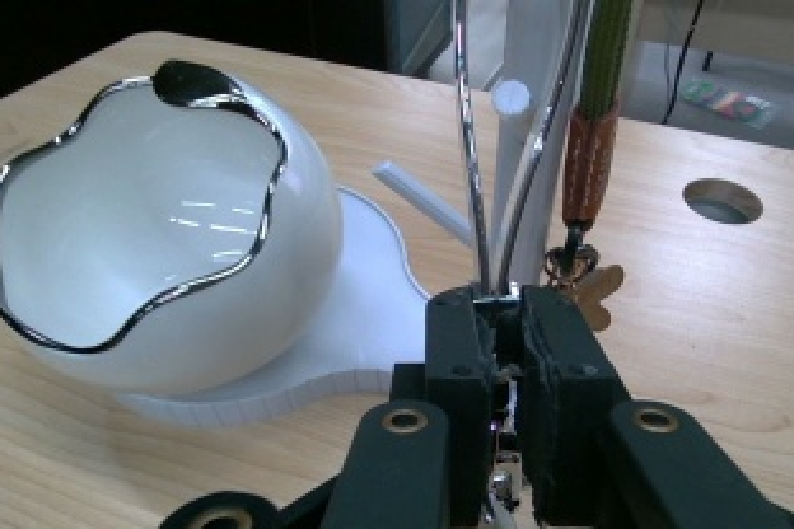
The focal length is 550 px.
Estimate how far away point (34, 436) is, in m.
0.23
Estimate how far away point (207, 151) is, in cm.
25.9
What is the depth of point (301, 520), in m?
0.07
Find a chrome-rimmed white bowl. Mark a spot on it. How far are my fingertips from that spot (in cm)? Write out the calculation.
Where the fingertips would meet: at (495, 347), depth ≈ 11.2 cm
Chrome-rimmed white bowl: at (161, 219), depth ≈ 26.4 cm
Ahead = object depth - fingertip depth = 26.4 - 11.2 = 15.2 cm
Right of the fingertips ≈ -14.7 cm
Down from the fingertips ≈ -5.0 cm
Distance = √(ahead² + right² + down²) = √(15.2² + (-14.7)² + (-5.0)²) = 21.7 cm
